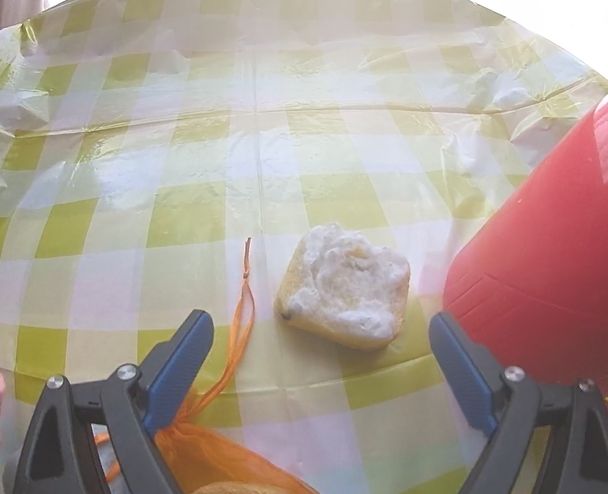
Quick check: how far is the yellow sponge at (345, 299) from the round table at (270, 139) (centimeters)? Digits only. 16.7
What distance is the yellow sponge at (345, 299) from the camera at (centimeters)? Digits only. 13.6
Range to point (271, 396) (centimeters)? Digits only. 13.1
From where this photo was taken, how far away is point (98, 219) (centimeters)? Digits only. 18.1
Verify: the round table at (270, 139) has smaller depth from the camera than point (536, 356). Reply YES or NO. NO
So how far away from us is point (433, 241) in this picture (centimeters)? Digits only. 19.2
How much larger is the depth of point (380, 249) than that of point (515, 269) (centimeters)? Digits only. 5.4
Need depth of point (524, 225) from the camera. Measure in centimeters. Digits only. 9.6
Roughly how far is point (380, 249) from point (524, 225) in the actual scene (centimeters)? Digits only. 7.7
